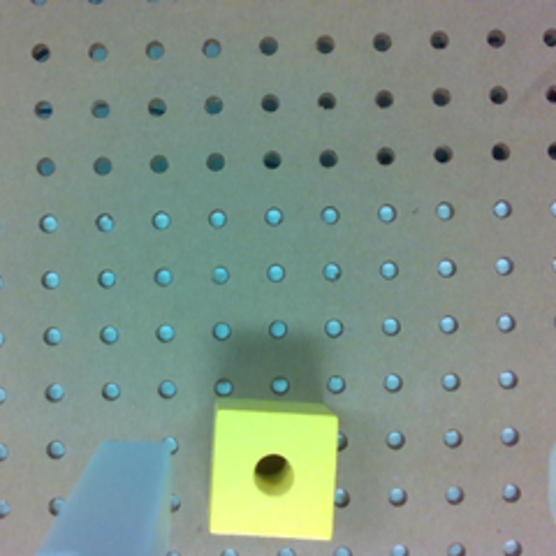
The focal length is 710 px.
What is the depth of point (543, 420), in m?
0.313
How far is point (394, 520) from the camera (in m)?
0.314
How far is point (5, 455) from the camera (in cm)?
31.7
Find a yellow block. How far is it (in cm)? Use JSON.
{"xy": [274, 455], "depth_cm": 30.9}
